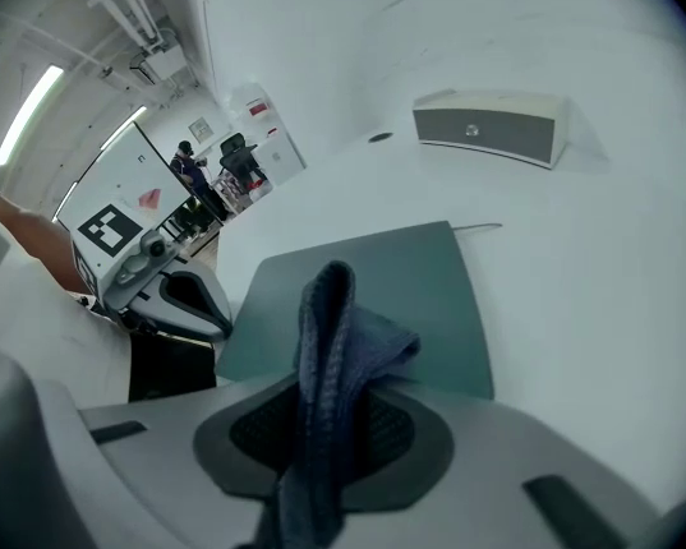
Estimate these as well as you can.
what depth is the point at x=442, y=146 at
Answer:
11.3in
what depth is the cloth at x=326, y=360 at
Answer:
3.2in
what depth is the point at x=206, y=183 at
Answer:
88.6in
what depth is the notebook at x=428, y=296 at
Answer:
4.9in
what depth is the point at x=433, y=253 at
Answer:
5.8in
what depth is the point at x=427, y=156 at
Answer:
11.1in
